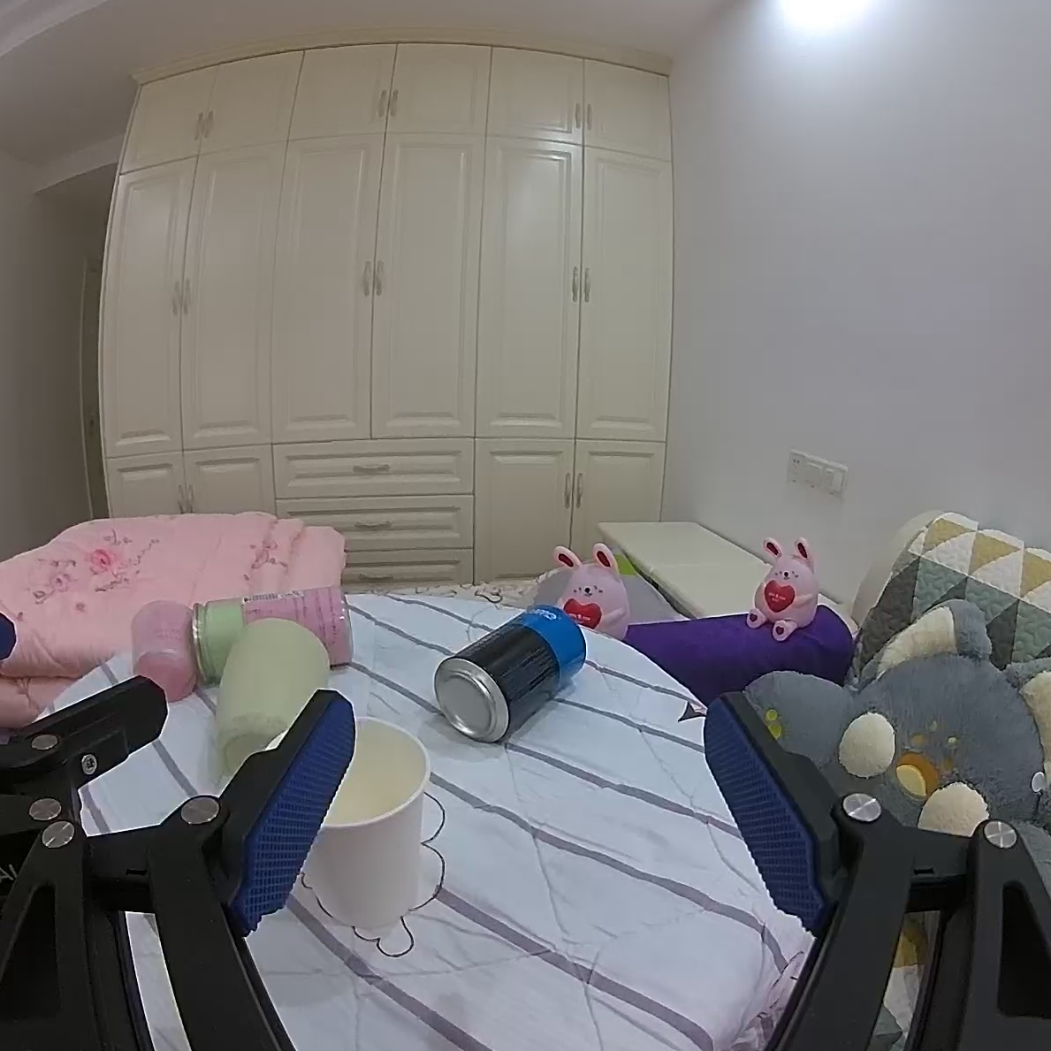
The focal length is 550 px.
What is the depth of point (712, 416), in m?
1.798
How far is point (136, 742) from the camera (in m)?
0.111
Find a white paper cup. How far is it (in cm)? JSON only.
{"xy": [361, 864], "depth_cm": 18.4}
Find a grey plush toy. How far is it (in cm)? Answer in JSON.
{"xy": [956, 740], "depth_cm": 48.5}
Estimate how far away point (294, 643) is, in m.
0.343
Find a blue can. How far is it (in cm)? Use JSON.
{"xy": [494, 684], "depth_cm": 34.0}
